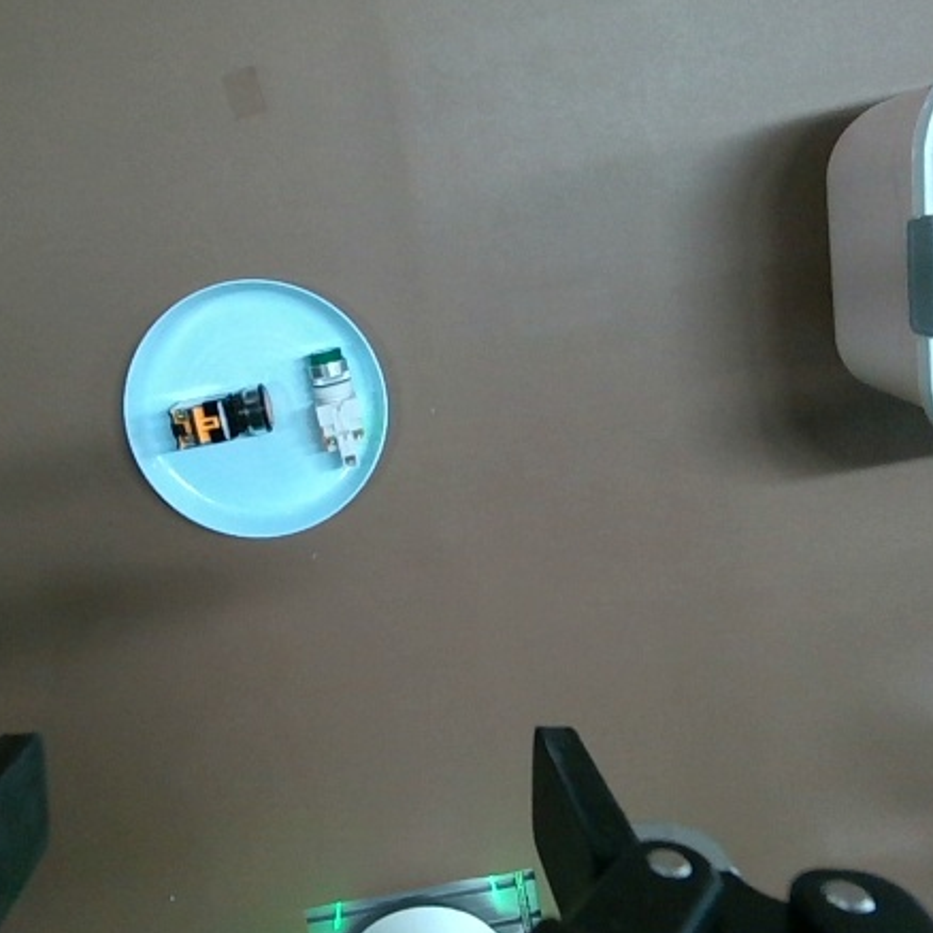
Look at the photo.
fingertips → the light blue plate at pixel (239,335) (cm)	44.3
fingertips → the component at pixel (216,420) (cm)	41.8
